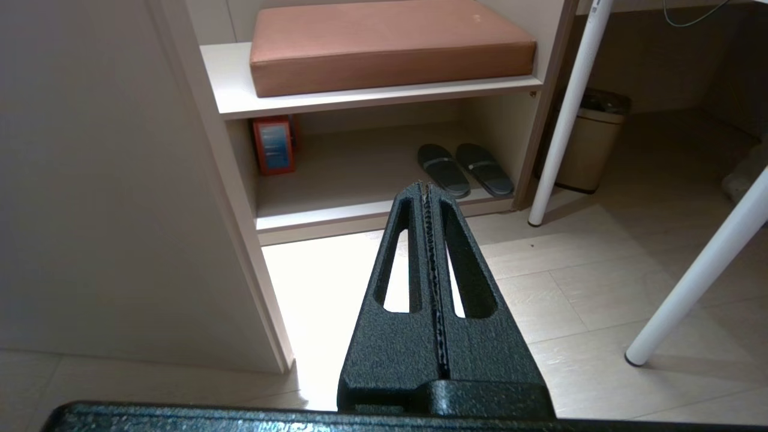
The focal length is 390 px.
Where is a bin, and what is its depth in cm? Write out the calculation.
Position in the image: (603, 110)
Edges: (575, 191), (610, 92)
Apparent span = √((610 − 575)² + (191 − 92)²) = 105 px
Physical span ≈ 33.1 cm
Distance from the camera = focal length × physical span ÷ apparent span = 390 × 33.1 ÷ 105 = 122.9 cm
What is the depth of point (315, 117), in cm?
143.1
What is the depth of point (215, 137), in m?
0.484
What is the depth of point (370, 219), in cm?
117.7
